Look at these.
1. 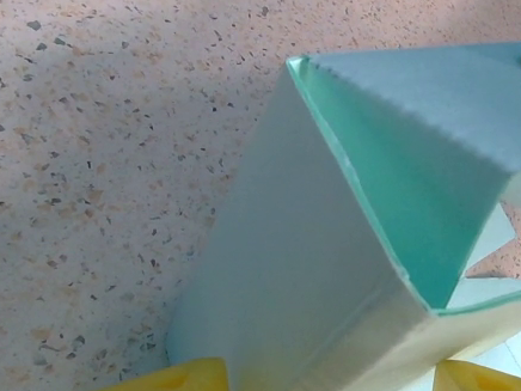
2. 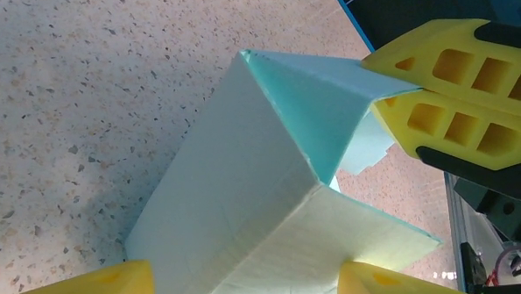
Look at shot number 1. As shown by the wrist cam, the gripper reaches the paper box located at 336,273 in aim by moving up.
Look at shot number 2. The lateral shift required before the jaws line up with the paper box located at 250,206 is 1mm right.
